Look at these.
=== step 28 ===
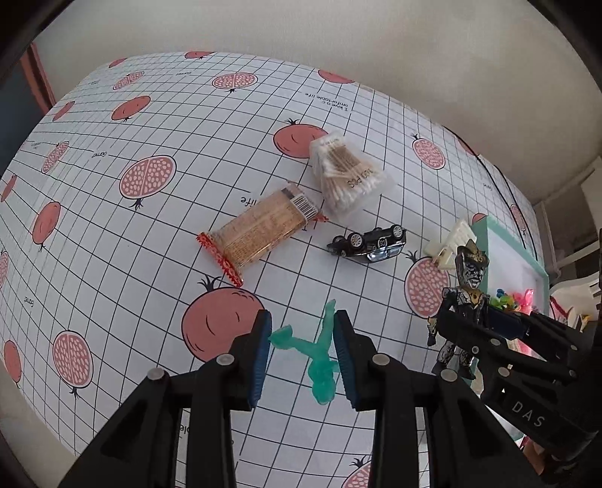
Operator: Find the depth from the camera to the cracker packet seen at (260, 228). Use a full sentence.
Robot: The cracker packet seen at (260, 228) lies at roughly 19.4 centimetres from the camera.
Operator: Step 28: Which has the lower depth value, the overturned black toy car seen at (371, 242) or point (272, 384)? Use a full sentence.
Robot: Between point (272, 384) and the overturned black toy car seen at (371, 242), the nearer to the camera turns out to be point (272, 384).
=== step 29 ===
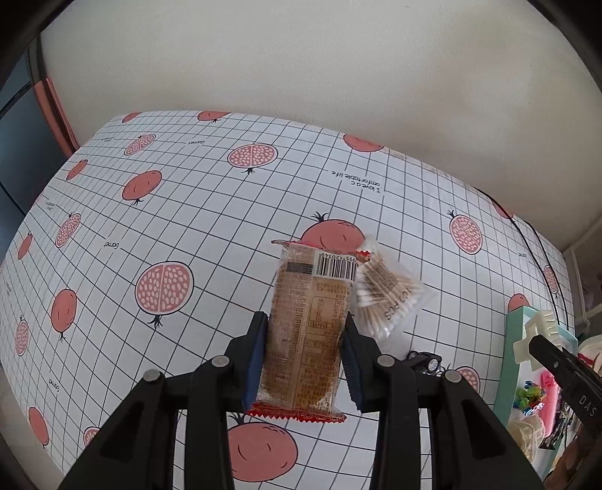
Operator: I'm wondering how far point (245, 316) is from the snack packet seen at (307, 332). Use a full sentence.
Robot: Measured in 3D, the distance from the snack packet seen at (307, 332) to point (245, 316) is 12.7 centimetres.
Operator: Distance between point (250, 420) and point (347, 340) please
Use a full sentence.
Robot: The direct distance between point (250, 420) and point (347, 340) works out to 13.4 centimetres.
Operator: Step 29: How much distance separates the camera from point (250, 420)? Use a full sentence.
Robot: Point (250, 420) appears at a camera distance of 15.4 centimetres.
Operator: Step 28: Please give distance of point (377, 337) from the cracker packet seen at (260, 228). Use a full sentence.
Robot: Point (377, 337) and the cracker packet seen at (260, 228) sit about 14.2 centimetres from each other.
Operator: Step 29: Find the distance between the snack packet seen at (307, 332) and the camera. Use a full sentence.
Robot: Relative to the camera, the snack packet seen at (307, 332) sits at a depth of 9.9 centimetres.
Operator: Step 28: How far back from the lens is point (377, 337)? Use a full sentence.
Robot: Seen from the camera, point (377, 337) lies at a depth of 19.0 centimetres.
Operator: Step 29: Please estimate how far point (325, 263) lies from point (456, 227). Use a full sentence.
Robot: Taking depth into account, point (325, 263) and point (456, 227) are 28.1 centimetres apart.
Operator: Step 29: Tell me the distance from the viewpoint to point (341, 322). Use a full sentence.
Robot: The picture puts point (341, 322) at a depth of 10.0 centimetres.
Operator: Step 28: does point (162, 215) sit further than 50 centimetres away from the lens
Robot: nope
